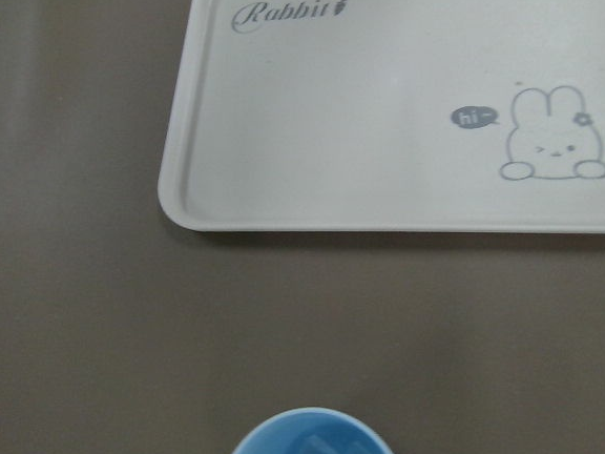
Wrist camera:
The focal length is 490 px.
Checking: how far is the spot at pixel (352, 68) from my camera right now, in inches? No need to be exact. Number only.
13
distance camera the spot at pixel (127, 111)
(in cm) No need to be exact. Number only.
36
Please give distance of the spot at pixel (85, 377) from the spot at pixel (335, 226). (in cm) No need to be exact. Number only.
18
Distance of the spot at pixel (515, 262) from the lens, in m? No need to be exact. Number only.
0.27
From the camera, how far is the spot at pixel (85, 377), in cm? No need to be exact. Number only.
31
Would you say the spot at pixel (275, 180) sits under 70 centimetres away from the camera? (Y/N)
Y
